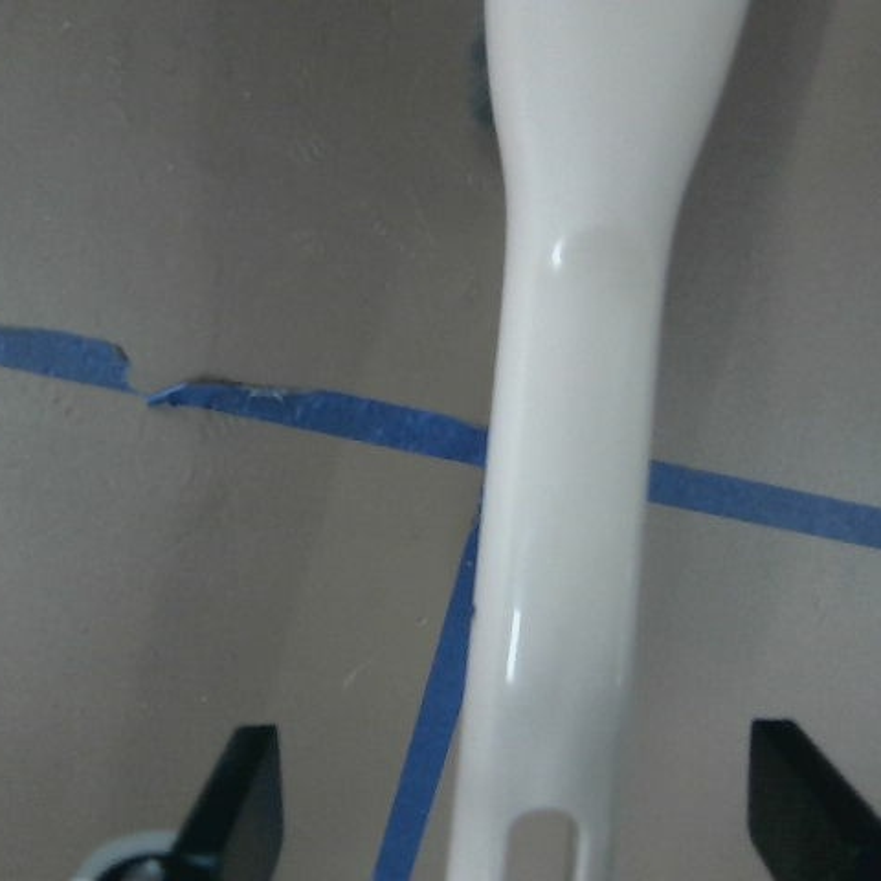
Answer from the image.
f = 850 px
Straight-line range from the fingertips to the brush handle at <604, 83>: 11.6cm.
